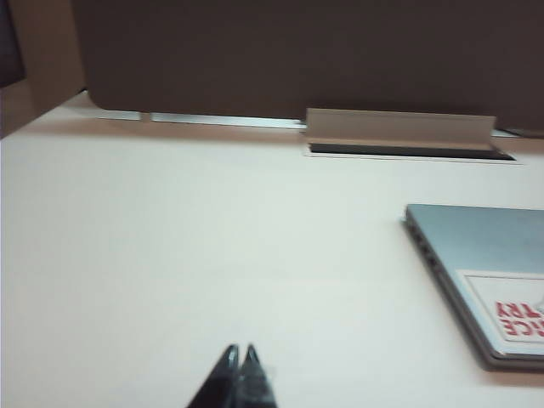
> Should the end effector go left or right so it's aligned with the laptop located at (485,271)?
Right
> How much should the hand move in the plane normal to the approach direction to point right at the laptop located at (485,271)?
Right by 200 millimetres and down by 151 millimetres
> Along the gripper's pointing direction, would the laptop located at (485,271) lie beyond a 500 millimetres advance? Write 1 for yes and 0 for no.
0
